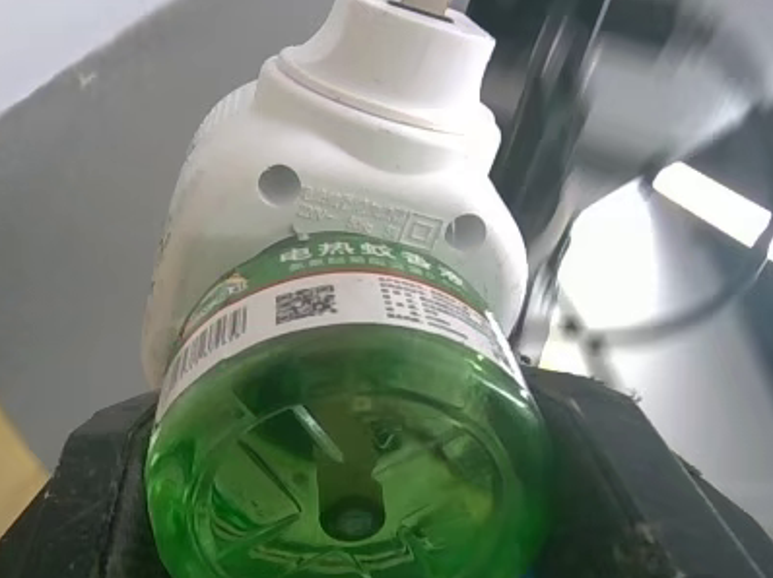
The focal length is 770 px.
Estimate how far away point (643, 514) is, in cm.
6.5
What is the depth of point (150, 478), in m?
0.078
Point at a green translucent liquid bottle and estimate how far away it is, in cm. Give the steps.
Location: (348, 452)
Edge pixels: (152, 441), (544, 441)
Apparent span = 544 - 152 = 392 px
Actual span ~ 3.9 cm
Depth = focal length * actual span / apparent span = 770 * 3.9 / 392 = 7.7 cm
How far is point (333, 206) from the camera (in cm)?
9.2
